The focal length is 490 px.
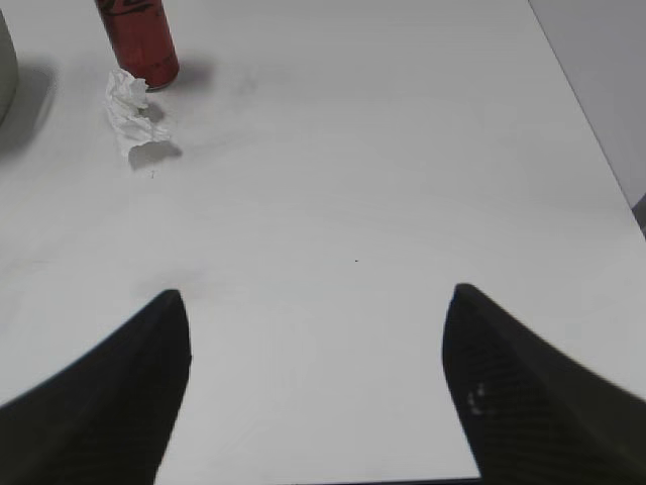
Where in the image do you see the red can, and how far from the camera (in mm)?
[138, 38], 458 mm

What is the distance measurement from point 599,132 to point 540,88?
74 mm

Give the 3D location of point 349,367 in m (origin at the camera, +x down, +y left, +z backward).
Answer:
(0.098, -0.017, -0.340)

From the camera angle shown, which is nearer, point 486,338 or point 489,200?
point 486,338

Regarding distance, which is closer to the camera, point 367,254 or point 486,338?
point 486,338

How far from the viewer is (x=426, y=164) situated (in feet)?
1.47

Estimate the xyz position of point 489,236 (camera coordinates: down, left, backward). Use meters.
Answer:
(0.010, -0.133, -0.403)

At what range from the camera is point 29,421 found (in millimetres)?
69

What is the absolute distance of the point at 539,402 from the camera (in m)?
0.08

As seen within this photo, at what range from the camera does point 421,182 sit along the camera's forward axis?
0.43 meters

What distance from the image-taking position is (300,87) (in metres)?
0.50

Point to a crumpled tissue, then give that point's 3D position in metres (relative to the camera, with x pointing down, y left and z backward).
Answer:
(132, 111), at (-0.102, 0.175, -0.453)

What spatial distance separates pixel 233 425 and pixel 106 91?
31.5 cm

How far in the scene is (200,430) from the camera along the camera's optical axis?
0.32 metres

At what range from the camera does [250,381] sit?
13.15 inches

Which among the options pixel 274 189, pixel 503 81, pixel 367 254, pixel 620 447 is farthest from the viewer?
pixel 503 81

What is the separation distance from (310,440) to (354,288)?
111mm

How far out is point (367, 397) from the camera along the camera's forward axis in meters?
0.33

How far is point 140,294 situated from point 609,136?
1.410 ft
